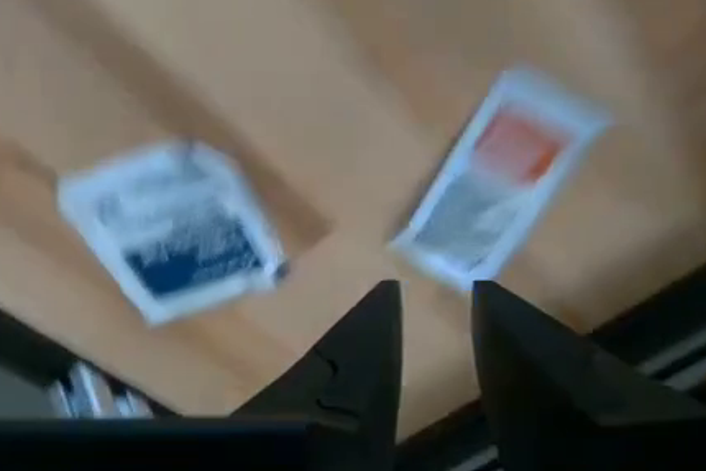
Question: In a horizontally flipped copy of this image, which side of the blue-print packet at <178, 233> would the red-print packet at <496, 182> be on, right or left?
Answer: Left

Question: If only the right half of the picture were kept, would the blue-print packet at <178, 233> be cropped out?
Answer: Yes

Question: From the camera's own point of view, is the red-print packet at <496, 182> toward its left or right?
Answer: Right

